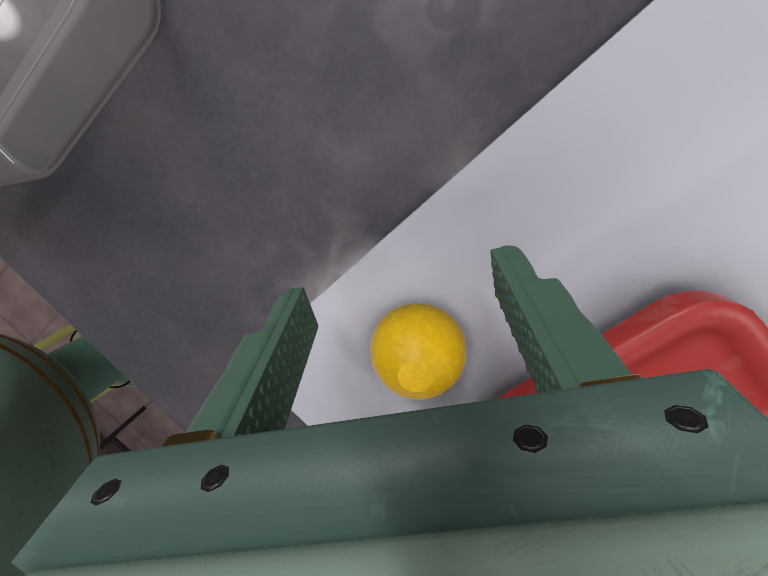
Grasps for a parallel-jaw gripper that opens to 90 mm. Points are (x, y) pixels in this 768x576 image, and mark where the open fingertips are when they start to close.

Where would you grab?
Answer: [[353, 334], [483, 353]]

